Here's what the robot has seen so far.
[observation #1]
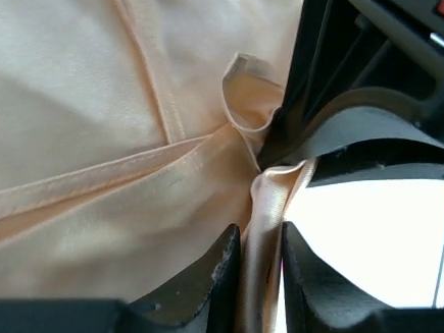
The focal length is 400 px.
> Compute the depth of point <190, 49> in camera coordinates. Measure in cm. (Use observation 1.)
16.1 centimetres.
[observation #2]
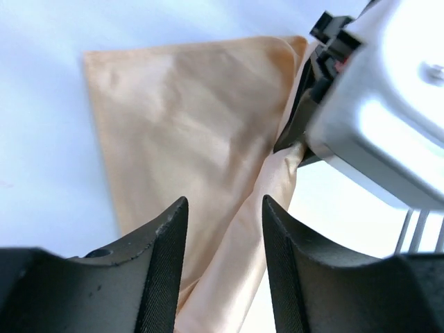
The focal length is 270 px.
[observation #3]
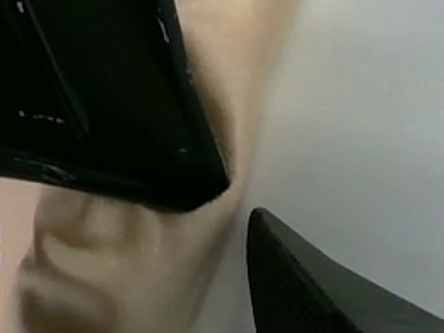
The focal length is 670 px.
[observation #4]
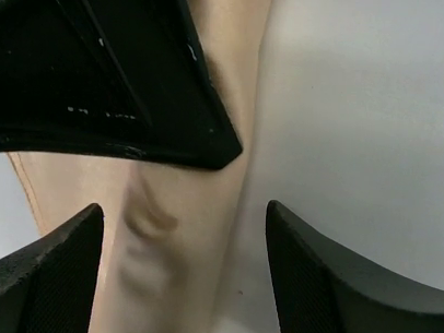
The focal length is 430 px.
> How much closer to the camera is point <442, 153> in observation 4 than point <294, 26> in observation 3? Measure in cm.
2.6 centimetres.
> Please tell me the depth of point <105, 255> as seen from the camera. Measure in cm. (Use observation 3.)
14.8 centimetres.
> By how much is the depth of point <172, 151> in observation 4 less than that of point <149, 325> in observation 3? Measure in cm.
2.8 centimetres.
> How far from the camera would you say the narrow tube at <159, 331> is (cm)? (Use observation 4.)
15.5 centimetres.
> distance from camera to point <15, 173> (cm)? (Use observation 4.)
23.6 centimetres.
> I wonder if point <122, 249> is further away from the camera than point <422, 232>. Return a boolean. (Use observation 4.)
True
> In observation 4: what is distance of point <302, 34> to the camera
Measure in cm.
14.9 centimetres.
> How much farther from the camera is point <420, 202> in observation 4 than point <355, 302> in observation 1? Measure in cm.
5.5 centimetres.
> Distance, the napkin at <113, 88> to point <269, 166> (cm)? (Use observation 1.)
6.6 centimetres.
